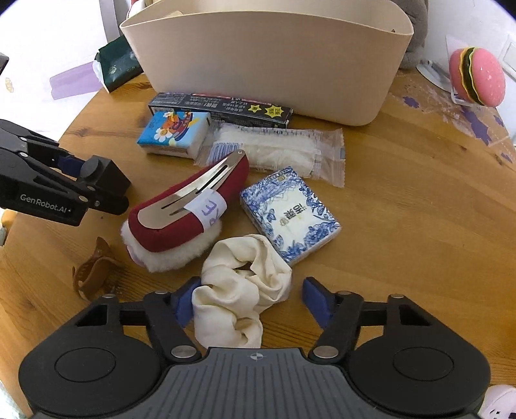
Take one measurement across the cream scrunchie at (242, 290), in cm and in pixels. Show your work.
Physical size ≈ 4.1 cm
Edge pixels: (201, 274), (267, 308)
Size in the image = √((267 − 201)² + (308 − 274)²) = 74 px
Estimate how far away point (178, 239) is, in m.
0.146
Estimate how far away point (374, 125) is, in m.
0.220
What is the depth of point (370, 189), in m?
0.192
